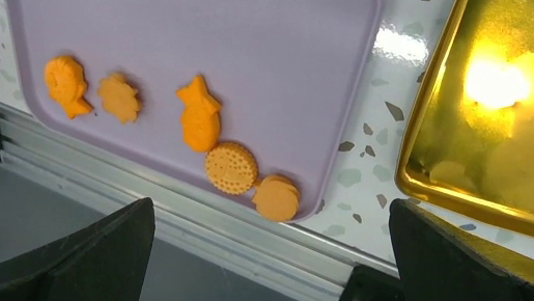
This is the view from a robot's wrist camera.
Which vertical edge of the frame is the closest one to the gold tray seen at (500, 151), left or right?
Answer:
right
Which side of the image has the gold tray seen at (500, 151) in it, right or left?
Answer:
right
